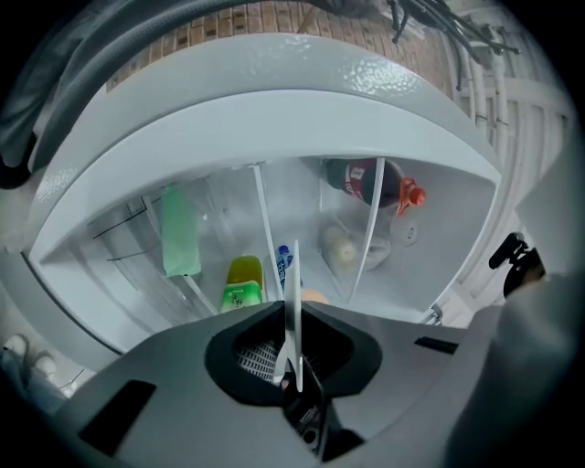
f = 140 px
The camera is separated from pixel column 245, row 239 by 52.0 centimeters.
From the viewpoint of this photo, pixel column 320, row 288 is 44.7 centimeters away.
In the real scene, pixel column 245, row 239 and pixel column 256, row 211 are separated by 12.4 centimeters, point to point.
